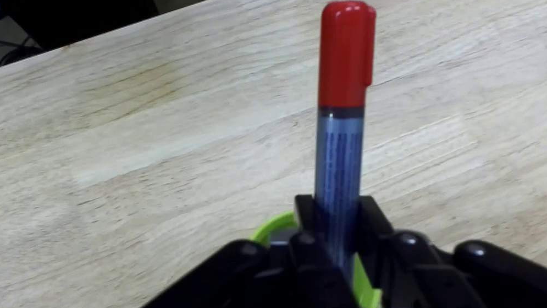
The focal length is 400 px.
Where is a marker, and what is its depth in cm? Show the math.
Pixel: (343, 103)
Endpoints: (317, 139), (362, 142)
Span in pixels = sqrt((362 - 317)^2 + (142 - 139)^2) = 45 px
Actual span: about 1.7 cm
Depth = focal length * actual span / span in pixels = 400 * 1.7 / 45 = 15.1 cm
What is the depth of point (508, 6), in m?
0.389
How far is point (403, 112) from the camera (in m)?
0.364
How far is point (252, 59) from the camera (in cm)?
37.5
